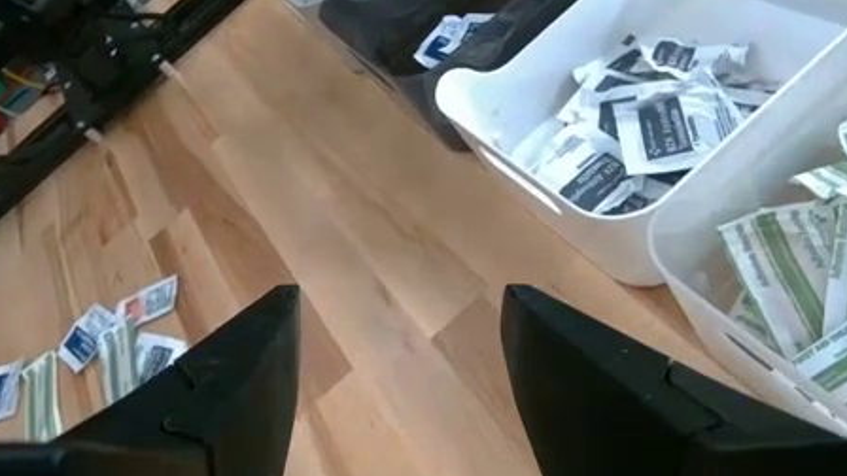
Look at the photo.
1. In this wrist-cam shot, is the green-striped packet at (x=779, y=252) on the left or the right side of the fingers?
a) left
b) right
b) right
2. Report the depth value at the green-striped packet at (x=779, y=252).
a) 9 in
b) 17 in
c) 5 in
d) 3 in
a) 9 in
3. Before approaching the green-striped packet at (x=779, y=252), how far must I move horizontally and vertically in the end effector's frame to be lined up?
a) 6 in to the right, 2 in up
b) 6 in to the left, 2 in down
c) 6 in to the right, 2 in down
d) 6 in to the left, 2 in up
c) 6 in to the right, 2 in down
